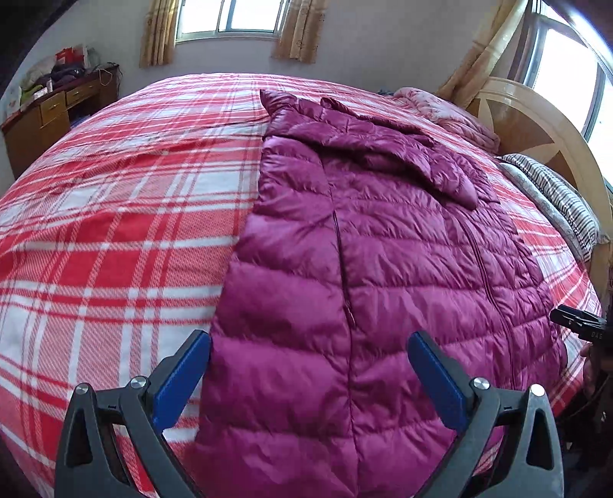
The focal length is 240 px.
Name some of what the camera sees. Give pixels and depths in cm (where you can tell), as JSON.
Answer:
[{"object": "wooden counter", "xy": [57, 111]}, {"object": "striped pillow", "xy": [555, 195]}, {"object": "red-and-white plaid blanket", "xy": [114, 229], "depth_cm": 13.4}, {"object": "pink folded quilt", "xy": [452, 114], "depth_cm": 81.9}, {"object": "wooden headboard", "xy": [536, 126]}]

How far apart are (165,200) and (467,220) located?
0.304m

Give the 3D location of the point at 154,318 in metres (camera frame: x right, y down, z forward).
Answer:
(-0.083, 0.031, 0.105)

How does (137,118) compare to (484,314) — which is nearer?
(484,314)

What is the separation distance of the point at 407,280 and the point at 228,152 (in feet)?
0.767

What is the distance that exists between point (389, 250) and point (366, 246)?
0.057ft

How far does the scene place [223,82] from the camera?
63.6 centimetres

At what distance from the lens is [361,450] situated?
0.269 ft

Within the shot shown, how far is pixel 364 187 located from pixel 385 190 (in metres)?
0.023

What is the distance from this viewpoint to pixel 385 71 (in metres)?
1.579

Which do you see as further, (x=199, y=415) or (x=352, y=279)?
(x=352, y=279)

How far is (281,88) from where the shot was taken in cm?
61.9

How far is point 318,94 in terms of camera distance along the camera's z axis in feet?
2.083

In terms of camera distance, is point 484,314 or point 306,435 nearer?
point 306,435

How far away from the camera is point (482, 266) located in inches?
6.94

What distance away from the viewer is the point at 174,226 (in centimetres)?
15.0

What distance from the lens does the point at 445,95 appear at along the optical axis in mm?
1107

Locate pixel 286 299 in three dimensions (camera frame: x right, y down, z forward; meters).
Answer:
(-0.011, 0.020, 0.121)
